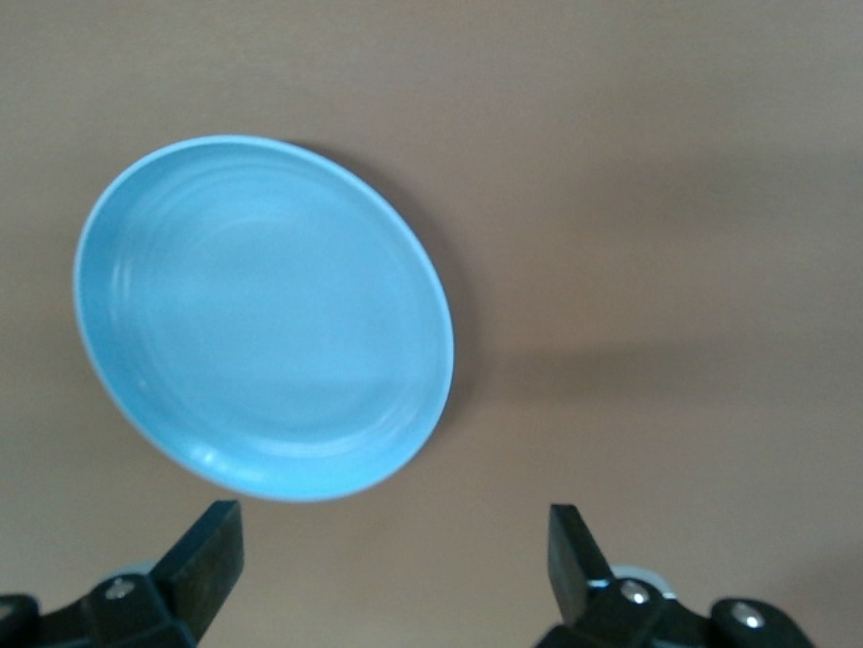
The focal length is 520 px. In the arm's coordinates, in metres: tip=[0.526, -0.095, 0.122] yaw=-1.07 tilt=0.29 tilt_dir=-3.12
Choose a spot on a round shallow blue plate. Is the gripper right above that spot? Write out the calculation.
Round shallow blue plate: pixel (264, 323)
Where the gripper would land: (439, 368)
Error right in the image ≈ -0.097 m
Error up in the image ≈ 0.015 m
Image right, in the arm's axes = (cos(yaw), sin(yaw)) = (cos(-1.07), sin(-1.07)) = (0.480, -0.877)
Image up, in the arm's axes = (-sin(yaw), cos(yaw)) = (0.877, 0.480)
Move = error right * image right + error up * image up = -0.097 * (0.480, -0.877) + 0.015 * (0.877, 0.480) = (-0.033, 0.092) m
New position = tip + move = (0.526, -0.095) + (-0.033, 0.092) = (0.493, -0.003) m
Length of the move = sqrt((-0.033)^2 + 0.092^2) = 0.098 m
Lined up (within 0.02 m)? 0.098 >= 0.02, so no
